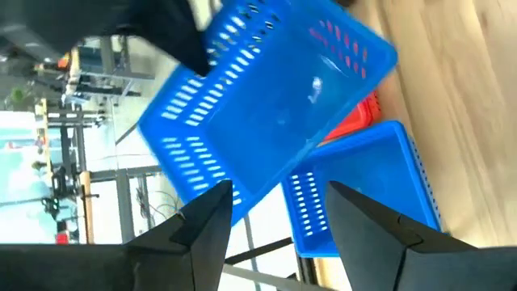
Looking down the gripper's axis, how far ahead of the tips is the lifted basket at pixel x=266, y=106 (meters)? Roughly 0.118 meters.
